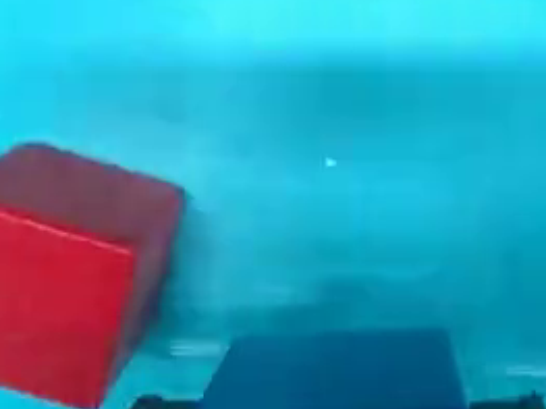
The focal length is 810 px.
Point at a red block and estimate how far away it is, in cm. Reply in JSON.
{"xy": [50, 239], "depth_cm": 19.1}
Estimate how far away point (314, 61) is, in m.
0.226
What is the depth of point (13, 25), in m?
0.223
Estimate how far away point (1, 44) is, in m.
0.225
